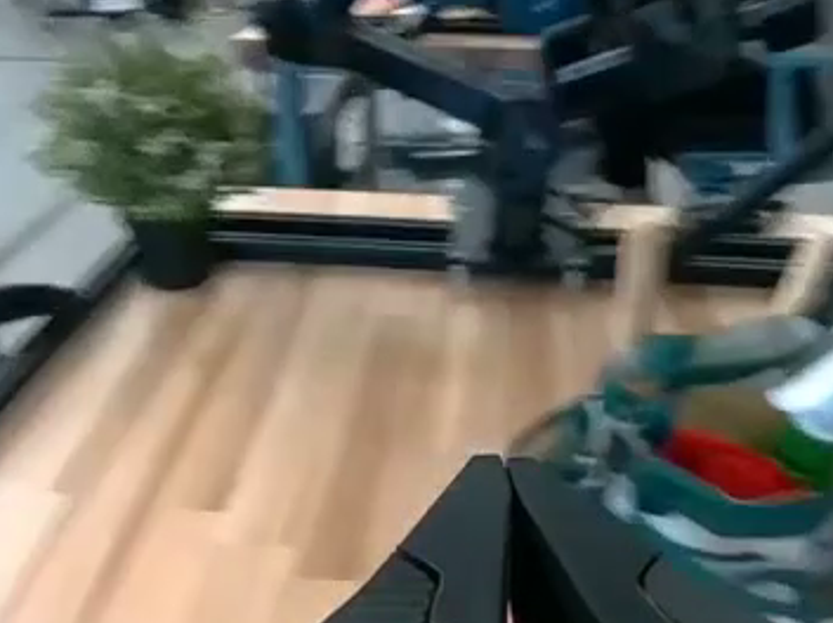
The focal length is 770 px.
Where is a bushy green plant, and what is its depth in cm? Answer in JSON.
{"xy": [152, 112], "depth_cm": 56.5}
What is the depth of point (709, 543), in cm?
30.5
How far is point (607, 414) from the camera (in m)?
0.329
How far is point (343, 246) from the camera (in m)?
0.740
